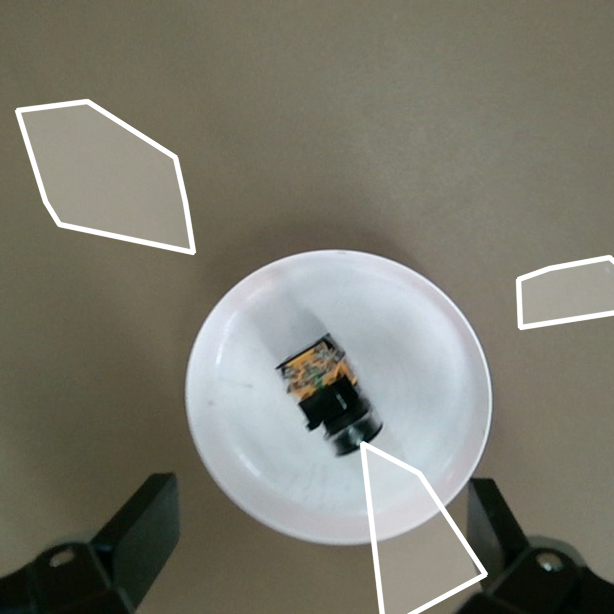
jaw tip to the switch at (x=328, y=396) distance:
11.3 centimetres
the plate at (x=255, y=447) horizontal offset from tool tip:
5.4 centimetres to the left
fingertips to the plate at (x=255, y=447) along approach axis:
14.4 centimetres
